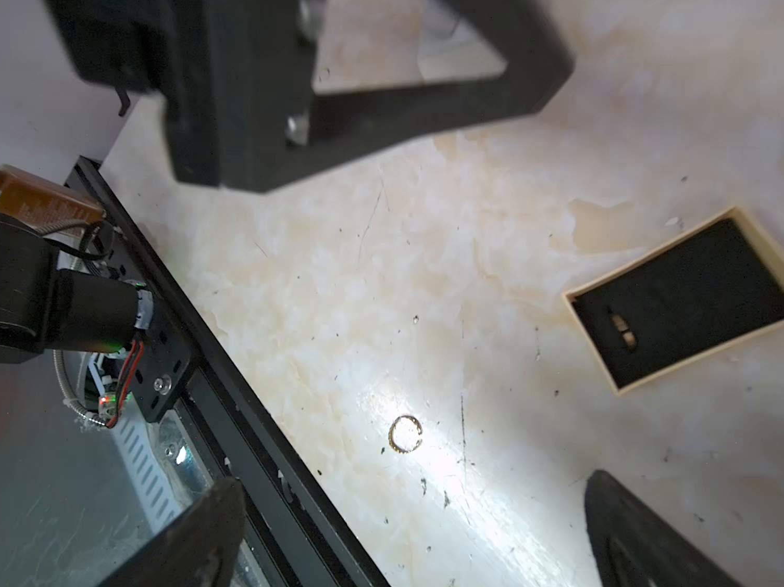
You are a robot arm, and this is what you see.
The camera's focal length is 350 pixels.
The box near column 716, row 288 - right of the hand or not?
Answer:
Yes
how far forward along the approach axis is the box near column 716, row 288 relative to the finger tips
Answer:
Approximately 74 mm
